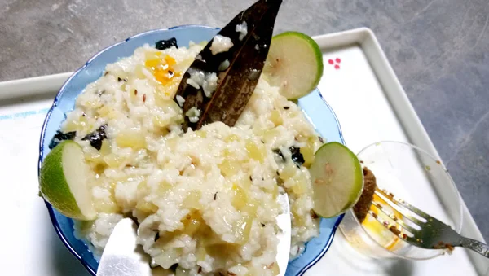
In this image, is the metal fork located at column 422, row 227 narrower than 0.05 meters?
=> Yes.
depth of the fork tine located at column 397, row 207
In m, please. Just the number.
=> 0.447
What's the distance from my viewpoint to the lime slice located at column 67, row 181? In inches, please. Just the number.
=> 13.3
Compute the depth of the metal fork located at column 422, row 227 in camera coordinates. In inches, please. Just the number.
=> 17.2
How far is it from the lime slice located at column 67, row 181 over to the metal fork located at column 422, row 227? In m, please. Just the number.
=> 0.238
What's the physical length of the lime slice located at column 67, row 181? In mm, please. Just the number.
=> 40
